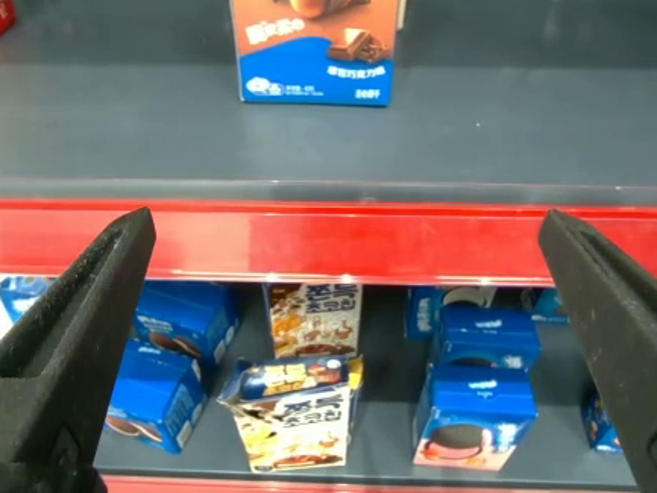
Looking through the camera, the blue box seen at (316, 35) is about 9.9 in away.
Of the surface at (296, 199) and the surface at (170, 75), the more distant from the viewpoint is the surface at (170, 75).
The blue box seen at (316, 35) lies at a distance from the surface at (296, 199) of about 3.4 in.
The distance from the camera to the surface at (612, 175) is 9.6 in.
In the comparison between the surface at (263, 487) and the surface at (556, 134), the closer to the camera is the surface at (556, 134).
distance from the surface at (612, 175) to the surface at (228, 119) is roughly 7.7 in
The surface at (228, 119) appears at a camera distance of 10.5 in.
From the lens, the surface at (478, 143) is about 10.1 in away.
